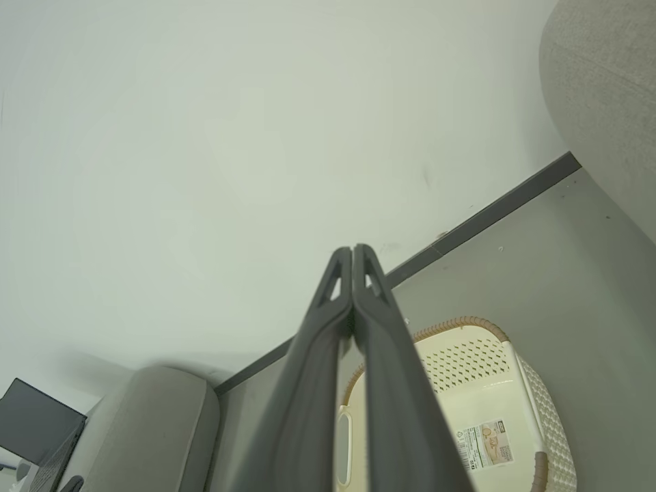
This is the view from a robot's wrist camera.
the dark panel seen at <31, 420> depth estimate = 1.060 m
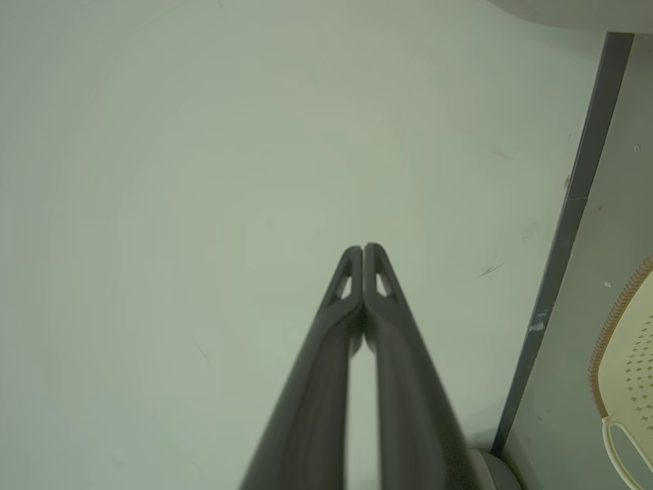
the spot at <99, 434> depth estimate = 0.687 m
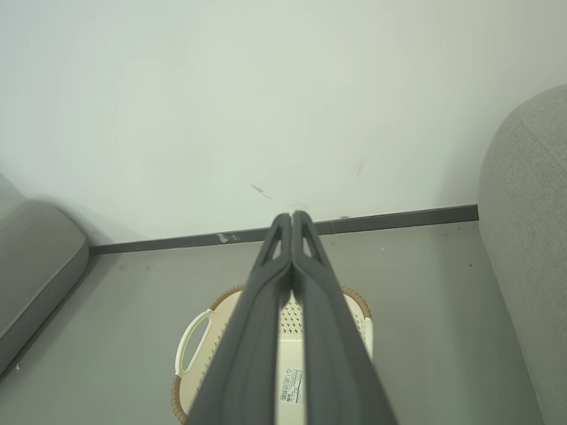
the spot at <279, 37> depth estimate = 0.490 m
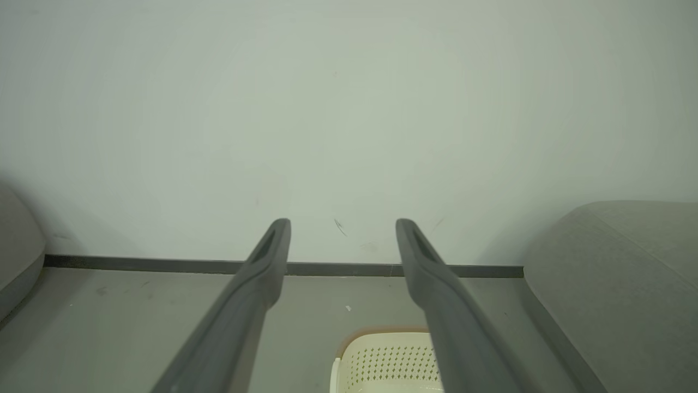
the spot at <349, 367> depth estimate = 0.441 m
